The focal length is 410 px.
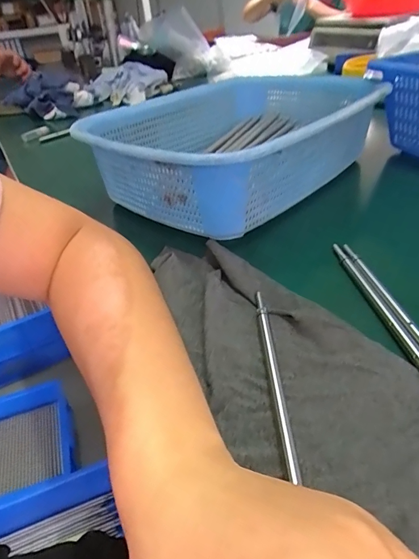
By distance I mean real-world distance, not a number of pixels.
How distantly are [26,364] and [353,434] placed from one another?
118.1cm

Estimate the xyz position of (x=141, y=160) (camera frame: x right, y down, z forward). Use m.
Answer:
(-0.059, -0.103, 0.353)

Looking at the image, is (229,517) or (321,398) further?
(321,398)

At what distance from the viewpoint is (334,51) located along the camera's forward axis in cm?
85.8

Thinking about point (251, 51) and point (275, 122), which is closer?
point (275, 122)

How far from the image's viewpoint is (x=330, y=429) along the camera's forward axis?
0.690 feet

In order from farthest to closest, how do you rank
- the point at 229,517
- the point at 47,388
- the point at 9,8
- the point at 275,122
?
the point at 9,8
the point at 47,388
the point at 275,122
the point at 229,517

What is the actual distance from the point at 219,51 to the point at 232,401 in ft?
3.110

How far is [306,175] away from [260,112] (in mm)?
194

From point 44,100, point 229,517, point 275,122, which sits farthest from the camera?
point 44,100

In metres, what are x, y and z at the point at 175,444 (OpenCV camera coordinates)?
(-0.014, 0.066, 0.163)

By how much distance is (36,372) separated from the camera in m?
1.221

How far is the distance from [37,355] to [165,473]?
1184mm

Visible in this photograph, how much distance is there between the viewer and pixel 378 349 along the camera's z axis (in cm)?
24.2

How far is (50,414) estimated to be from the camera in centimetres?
103.5

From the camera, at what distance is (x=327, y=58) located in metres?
0.828

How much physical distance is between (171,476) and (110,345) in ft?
0.244

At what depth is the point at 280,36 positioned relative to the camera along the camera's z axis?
1.112 meters

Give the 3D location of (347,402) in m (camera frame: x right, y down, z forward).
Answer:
(0.075, 0.067, 0.221)

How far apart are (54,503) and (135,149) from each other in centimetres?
79.7

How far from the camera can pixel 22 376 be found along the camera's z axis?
3.925 ft

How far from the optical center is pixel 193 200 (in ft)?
1.166

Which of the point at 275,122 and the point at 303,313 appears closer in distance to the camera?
the point at 303,313
